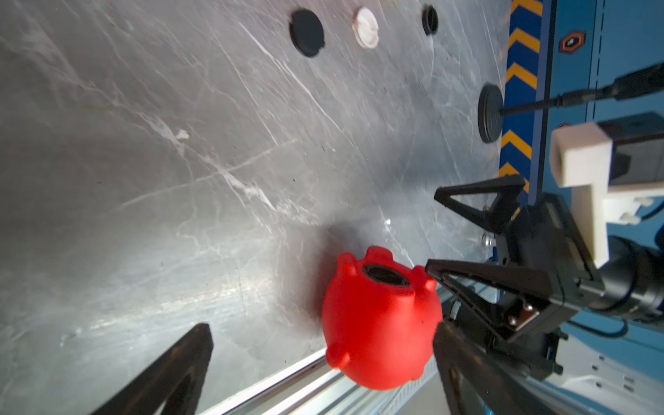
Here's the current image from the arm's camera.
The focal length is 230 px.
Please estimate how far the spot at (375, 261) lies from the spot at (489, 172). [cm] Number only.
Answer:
48.9
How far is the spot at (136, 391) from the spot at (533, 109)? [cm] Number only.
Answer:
64.5
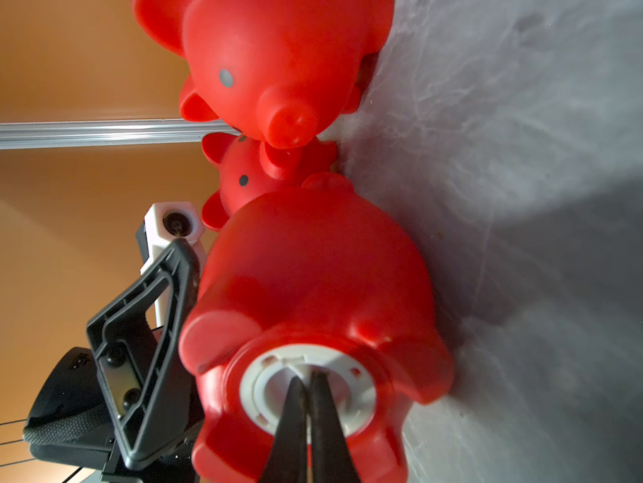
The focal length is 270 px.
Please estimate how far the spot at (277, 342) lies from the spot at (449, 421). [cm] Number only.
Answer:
8.7
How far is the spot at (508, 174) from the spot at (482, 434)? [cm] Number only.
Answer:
8.3
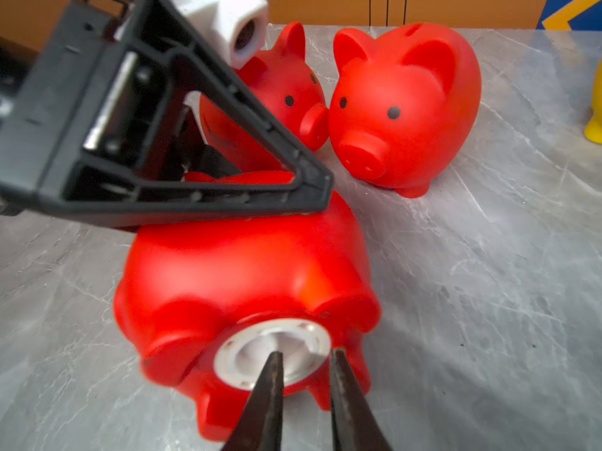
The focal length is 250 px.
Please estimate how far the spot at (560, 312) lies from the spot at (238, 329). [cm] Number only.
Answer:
17.5
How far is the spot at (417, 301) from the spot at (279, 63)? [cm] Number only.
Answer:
18.7
